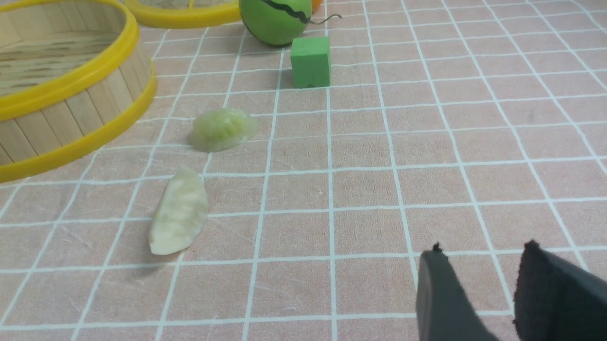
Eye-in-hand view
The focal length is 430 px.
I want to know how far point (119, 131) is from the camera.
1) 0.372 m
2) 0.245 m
1
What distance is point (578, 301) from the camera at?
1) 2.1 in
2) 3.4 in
2
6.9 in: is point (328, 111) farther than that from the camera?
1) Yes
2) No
1
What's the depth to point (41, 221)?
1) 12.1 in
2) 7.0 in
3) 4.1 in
1
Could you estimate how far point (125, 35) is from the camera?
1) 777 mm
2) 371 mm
2
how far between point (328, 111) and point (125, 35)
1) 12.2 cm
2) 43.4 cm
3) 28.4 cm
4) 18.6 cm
4
